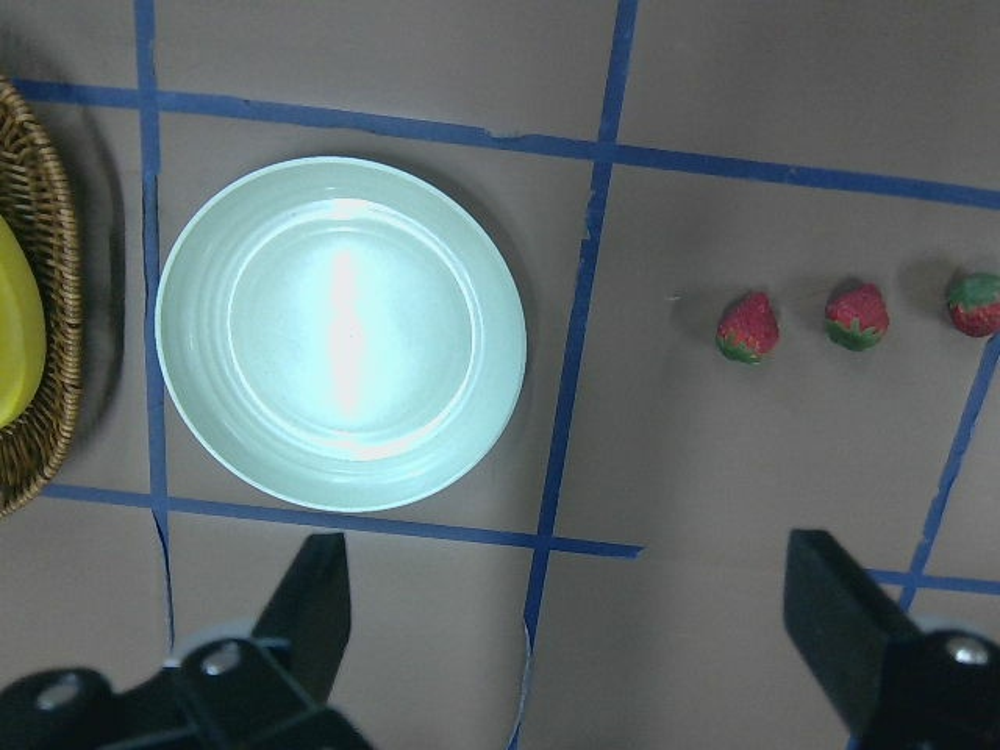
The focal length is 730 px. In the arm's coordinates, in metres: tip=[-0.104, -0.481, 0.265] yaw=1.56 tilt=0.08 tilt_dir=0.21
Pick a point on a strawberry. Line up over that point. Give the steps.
Strawberry: at (747, 327)
Where the gripper would land: (533, 309)
Offset right in the picture ≈ 0.112 m
Offset up in the picture ≈ -0.006 m
Picture right, in the arm's axes = (cos(yaw), sin(yaw)) = (cos(1.56), sin(1.56)) = (0.011, 1.000)
Picture up, in the arm's axes = (-sin(yaw), cos(yaw)) = (-1.000, 0.011)
Move = offset right · picture right + offset up · picture up = 0.112 · (0.011, 1.000) + (-0.006) · (-1.000, 0.011) = (0.007, 0.112) m
New position = tip + move = (-0.104, -0.481) + (0.007, 0.112) = (-0.097, -0.369) m
Length of the move = √(0.007² + 0.112²) = 0.112 m
Lined up to begin with (within 0.02 m)? 0.112 ≥ 0.02, so no
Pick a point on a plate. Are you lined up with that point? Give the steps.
Plate: at (341, 344)
Where the gripper would land: (533, 309)
Offset right in the picture ≈ -0.107 m
Offset up in the picture ≈ -0.017 m
Picture right, in the arm's axes = (cos(yaw), sin(yaw)) = (cos(1.56), sin(1.56)) = (0.011, 1.000)
Picture up, in the arm's axes = (-sin(yaw), cos(yaw)) = (-1.000, 0.011)
Move = offset right · picture right + offset up · picture up = -0.107 · (0.011, 1.000) + (-0.017) · (-1.000, 0.011) = (0.016, -0.107) m
New position = tip + move = (-0.104, -0.481) + (0.016, -0.107) = (-0.088, -0.588) m
Length of the move = √(0.016² + (-0.107)²) = 0.108 m
Lined up (within 0.02 m)? 0.108 ≥ 0.02, so no
